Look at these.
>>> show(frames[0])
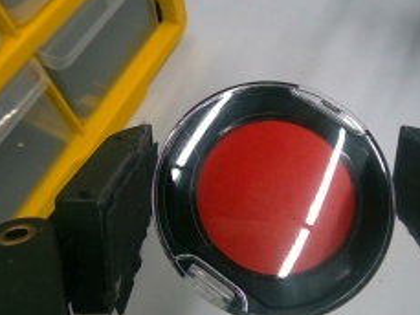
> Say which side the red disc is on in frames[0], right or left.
right
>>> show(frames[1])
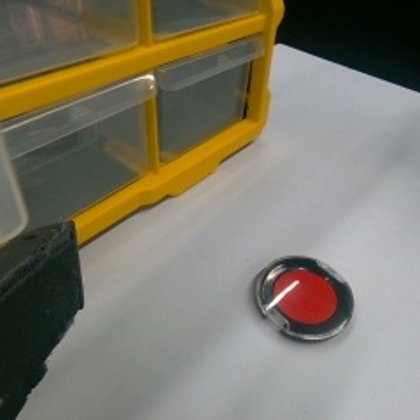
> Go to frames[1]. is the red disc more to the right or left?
right
